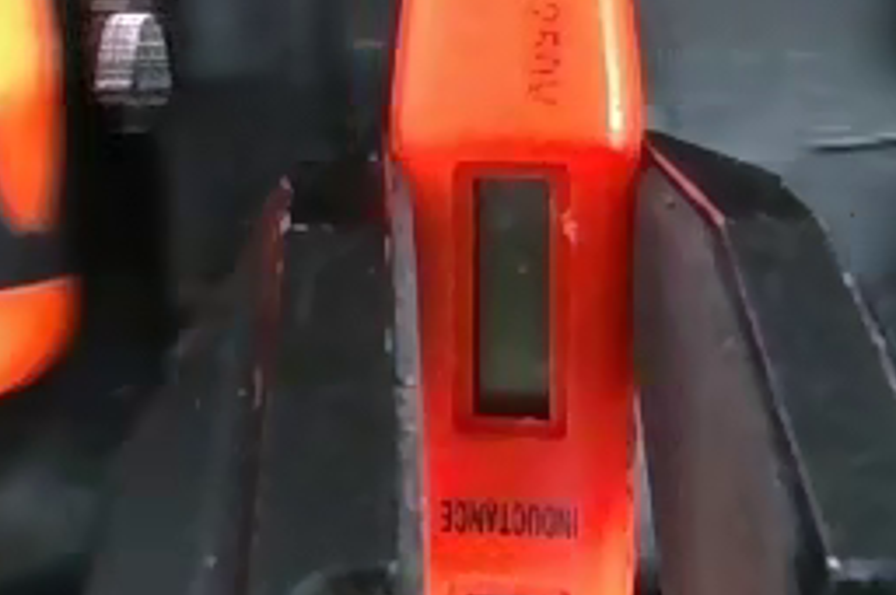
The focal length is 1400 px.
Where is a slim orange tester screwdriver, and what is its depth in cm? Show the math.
Position in the image: (516, 124)
Edge pixels: (397, 73), (638, 73)
Apparent span = 638 - 397 = 241 px
Physical span ≈ 1.6 cm
Depth = focal length · physical span / apparent span = 1400 · 1.6 / 241 = 9.3 cm
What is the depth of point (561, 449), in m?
0.094
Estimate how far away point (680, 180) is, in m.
0.089
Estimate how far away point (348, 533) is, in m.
0.060
